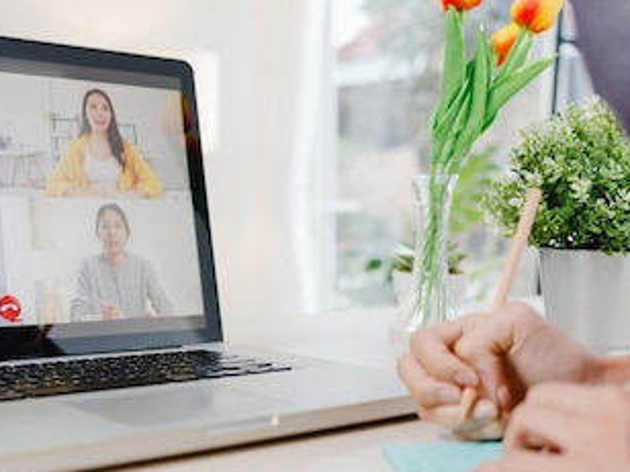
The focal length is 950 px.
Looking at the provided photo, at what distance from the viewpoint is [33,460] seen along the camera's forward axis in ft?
1.75

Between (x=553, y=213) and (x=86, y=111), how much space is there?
19.5 inches

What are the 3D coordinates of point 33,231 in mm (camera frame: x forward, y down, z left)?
(894, -4, 263)

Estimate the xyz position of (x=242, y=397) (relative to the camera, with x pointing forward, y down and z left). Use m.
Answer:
(0.70, 0.12, 0.05)

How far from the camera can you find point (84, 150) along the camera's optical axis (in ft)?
3.11

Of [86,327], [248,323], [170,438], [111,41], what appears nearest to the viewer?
[170,438]

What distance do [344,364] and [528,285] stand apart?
2773mm

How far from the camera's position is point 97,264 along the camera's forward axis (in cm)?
93

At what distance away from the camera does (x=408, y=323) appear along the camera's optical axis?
1028 millimetres

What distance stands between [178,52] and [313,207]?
0.79m

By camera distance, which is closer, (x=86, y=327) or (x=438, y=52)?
(x=86, y=327)

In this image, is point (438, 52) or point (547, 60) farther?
point (438, 52)

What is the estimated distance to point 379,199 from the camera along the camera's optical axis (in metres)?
4.06

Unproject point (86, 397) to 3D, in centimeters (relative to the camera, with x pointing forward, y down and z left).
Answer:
(68, 11, 16)

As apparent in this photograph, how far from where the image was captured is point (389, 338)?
104 centimetres

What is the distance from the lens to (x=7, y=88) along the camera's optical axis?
2.97 ft

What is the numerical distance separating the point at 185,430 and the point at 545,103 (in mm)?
3156

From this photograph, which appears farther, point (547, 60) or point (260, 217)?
point (260, 217)

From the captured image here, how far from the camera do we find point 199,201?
1.02 meters

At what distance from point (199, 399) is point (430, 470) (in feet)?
0.60

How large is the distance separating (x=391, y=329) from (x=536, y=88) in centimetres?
271

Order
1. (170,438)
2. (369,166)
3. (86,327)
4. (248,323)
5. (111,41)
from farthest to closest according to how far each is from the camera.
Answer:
1. (369,166)
2. (111,41)
3. (248,323)
4. (86,327)
5. (170,438)

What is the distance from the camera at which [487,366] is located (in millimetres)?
672
